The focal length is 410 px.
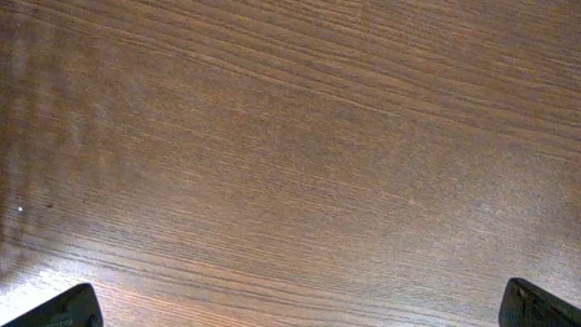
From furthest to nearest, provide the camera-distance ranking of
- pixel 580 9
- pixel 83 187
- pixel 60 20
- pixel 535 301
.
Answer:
pixel 83 187, pixel 60 20, pixel 580 9, pixel 535 301

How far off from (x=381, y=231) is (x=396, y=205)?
0.021 meters

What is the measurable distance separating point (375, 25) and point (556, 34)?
11.2 centimetres

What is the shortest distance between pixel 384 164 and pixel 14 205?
0.874ft

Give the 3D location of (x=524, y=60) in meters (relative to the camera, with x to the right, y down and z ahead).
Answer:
(0.147, -0.065, 0.248)

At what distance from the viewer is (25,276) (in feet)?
1.023

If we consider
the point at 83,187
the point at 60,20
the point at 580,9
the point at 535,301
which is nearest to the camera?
the point at 535,301

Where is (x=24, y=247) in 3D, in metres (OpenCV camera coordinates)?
(-0.198, 0.063, 0.306)

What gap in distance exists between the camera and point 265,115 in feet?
0.883

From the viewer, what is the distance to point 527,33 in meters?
0.244

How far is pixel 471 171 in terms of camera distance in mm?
266

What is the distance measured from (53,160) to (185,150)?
9.6 centimetres

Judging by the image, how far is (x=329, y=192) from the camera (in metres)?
0.278

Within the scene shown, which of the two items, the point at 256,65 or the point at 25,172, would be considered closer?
the point at 256,65

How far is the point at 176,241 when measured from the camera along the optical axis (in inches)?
11.60

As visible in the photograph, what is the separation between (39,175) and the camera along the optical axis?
292 millimetres

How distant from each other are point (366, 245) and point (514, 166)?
11.2 centimetres

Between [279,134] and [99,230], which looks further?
[99,230]

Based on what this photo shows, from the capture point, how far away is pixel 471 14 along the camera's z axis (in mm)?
245

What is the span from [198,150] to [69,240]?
0.121m

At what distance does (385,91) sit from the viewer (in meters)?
0.259

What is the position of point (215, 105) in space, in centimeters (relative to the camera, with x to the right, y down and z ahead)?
(-4.9, -3.9, 27.0)
